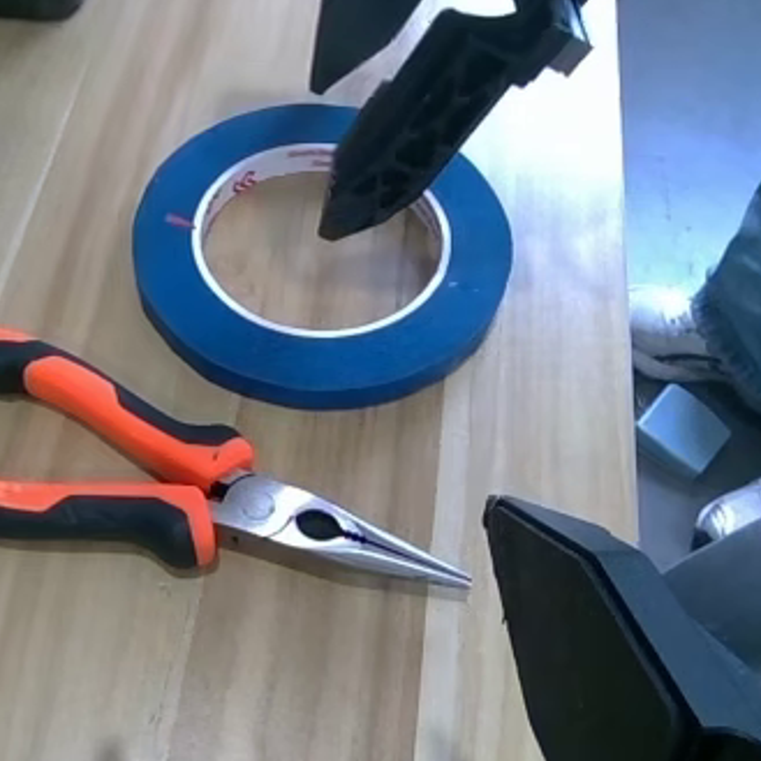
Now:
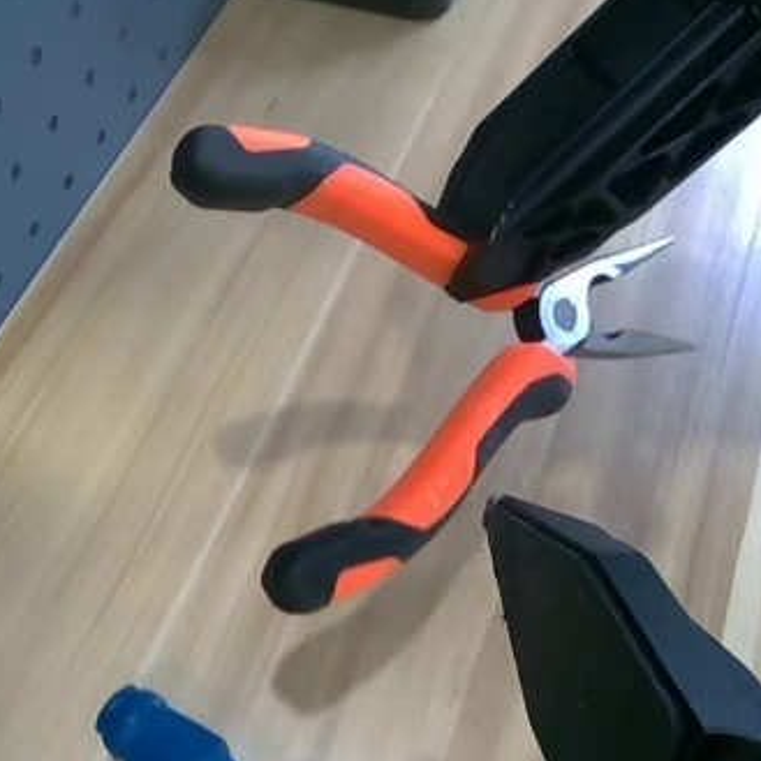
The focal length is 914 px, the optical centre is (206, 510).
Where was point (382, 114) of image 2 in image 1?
[22, 125]
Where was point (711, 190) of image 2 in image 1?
hidden
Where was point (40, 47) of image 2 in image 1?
out of view
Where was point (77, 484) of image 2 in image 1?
out of view
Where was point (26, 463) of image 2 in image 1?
out of view
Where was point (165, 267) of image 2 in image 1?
out of view
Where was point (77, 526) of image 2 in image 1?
out of view
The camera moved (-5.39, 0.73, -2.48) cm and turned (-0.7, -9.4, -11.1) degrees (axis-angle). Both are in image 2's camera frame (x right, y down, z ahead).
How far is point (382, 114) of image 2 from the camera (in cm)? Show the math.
Same point in image 1: (22, 125)
Lens distortion: small
Corrected for the turn = (22, 125) rotated by (0.7, 9.4, 11.1) degrees = (250, 103)
Disparity in x = 250 − 382 = -132 px
Pixels from centre = 250 − 206 = 44 px
Depth = (focal length × move right − pixels from centre × move ahead) ÷ disparity = (914 × (-5.39) − 44 × (-2.48)) ÷ (-132) = (-4926.46 − (-109.12)) ÷ (-132) = -4817.34 ÷ (-132) = 36.5 cm
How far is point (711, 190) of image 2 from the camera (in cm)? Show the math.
Same point in image 1: hidden, so can't triangulate
Depth ≈ 32.4 cm
